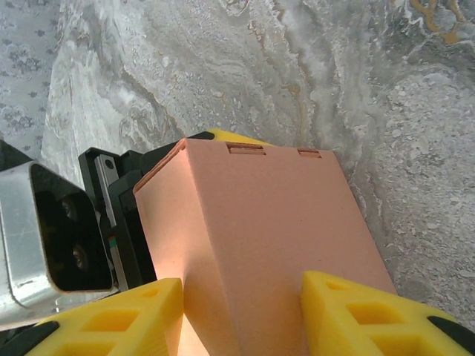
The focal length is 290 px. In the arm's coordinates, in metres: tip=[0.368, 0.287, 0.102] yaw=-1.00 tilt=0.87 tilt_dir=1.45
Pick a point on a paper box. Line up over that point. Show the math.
Paper box: at (267, 222)
Where the gripper would land: (348, 248)
Error right in the picture ≈ 0.004 m
Error up in the picture ≈ 0.021 m
Picture right, in the arm's axes = (cos(yaw), sin(yaw)) = (cos(-1.00), sin(-1.00)) = (0.540, -0.841)
Picture up, in the arm's axes = (-sin(yaw), cos(yaw)) = (0.841, 0.540)
Move = error right × picture right + error up × picture up = 0.004 × (0.540, -0.841) + 0.021 × (0.841, 0.540) = (0.020, 0.008) m
Goal = tip + move = (0.368, 0.287) + (0.020, 0.008) = (0.388, 0.295) m
Distance to move = √(0.020² + 0.008²) = 0.022 m
Lined up before the move (within 0.02 m)? 0.022 ≥ 0.02, so no
